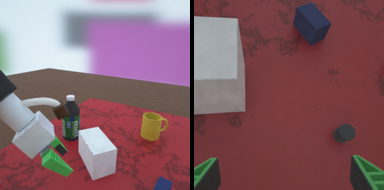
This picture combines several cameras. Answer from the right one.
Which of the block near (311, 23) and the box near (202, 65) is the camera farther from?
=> the block
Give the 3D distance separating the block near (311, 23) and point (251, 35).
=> 9.9cm
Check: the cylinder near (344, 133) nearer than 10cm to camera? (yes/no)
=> no
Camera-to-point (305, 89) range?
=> 25.6cm
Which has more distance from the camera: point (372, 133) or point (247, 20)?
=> point (247, 20)
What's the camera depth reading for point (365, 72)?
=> 28.8cm
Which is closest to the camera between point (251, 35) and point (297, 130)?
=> point (297, 130)
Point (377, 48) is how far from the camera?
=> 31.6cm
